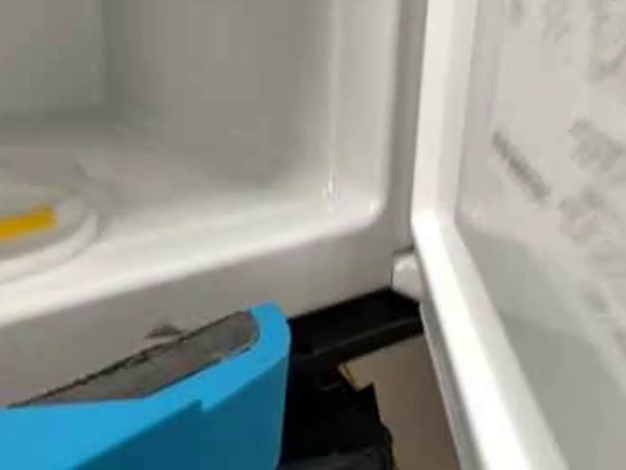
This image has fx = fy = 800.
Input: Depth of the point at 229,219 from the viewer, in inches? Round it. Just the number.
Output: 13
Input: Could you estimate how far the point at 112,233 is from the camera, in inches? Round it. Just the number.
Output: 12
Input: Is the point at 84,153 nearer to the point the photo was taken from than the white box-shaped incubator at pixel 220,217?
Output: nope
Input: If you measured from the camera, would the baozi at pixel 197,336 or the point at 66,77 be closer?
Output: no baozi visible
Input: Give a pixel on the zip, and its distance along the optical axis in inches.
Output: zip not visible
